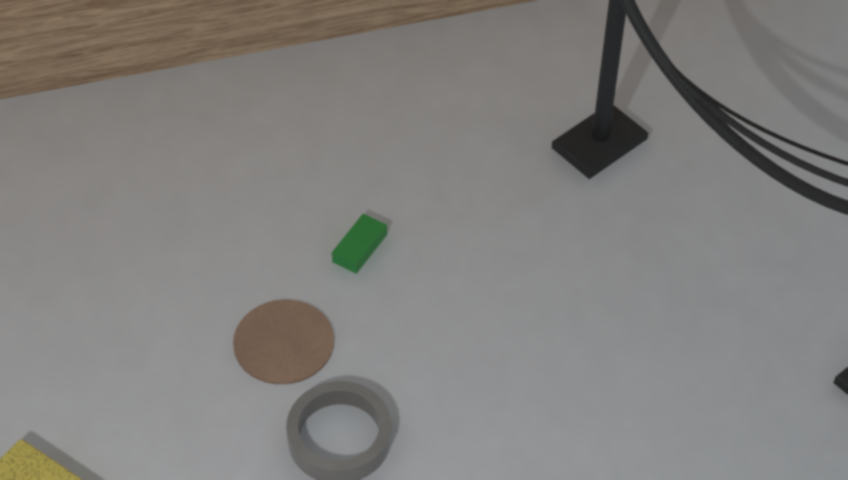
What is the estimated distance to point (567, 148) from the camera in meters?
1.81

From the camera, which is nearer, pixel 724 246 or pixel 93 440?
pixel 93 440

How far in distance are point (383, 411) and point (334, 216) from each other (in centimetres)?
26.2

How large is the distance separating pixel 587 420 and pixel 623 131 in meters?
0.36

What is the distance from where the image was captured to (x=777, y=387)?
164.0cm

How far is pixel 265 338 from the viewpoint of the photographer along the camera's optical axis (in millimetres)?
1667

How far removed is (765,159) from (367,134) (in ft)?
1.48

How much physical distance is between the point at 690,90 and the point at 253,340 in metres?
0.49

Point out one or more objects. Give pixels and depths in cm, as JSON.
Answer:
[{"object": "coaster", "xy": [283, 342], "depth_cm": 166.4}]

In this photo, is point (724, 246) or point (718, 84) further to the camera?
point (718, 84)

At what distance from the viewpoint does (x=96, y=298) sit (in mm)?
1701

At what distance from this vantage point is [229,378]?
164.3 cm

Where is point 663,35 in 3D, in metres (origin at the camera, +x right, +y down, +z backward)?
(0.274, -0.234, -1.936)

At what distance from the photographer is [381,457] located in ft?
5.17

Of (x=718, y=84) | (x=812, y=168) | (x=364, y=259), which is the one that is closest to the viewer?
(x=812, y=168)

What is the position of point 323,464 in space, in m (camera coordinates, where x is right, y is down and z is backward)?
(-0.092, 0.206, -1.556)

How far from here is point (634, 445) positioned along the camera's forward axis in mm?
1599

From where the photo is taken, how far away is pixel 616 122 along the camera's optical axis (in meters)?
1.83
